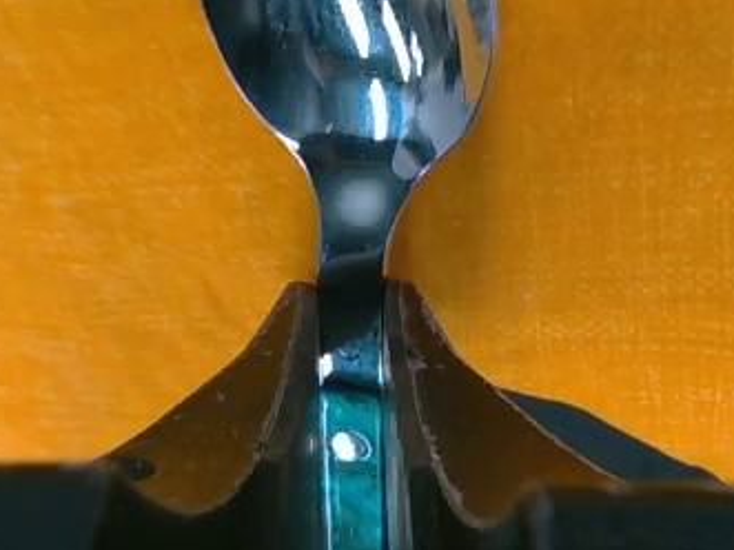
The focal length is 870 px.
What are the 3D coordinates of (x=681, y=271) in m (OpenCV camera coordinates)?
(0.052, -0.001, 0.142)

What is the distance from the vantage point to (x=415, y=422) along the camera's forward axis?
90 mm

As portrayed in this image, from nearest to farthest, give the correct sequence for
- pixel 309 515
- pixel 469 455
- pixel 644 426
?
pixel 469 455, pixel 309 515, pixel 644 426

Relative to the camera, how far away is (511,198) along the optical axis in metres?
0.137

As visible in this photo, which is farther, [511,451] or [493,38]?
[493,38]

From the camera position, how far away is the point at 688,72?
12.0 centimetres

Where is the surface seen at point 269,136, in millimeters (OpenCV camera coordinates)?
(-15, -22, 134)

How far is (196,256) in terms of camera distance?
151 millimetres

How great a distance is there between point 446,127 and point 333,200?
20 mm

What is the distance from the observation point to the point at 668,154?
0.421 ft

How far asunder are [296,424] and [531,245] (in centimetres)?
6.5

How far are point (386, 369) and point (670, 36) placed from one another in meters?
0.064

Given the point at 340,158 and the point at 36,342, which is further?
the point at 36,342

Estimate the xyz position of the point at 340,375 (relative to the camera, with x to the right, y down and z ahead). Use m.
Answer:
(-0.004, 0.016, 0.140)

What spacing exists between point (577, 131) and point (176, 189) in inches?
2.55

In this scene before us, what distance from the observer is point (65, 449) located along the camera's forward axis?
18.9 cm

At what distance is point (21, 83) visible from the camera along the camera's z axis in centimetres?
13.3

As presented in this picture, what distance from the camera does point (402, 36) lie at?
10.8cm

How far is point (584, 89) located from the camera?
0.123 metres

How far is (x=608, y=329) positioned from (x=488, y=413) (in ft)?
0.218

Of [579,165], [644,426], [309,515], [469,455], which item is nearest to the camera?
[469,455]

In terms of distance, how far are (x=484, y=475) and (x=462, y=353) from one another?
8.4cm
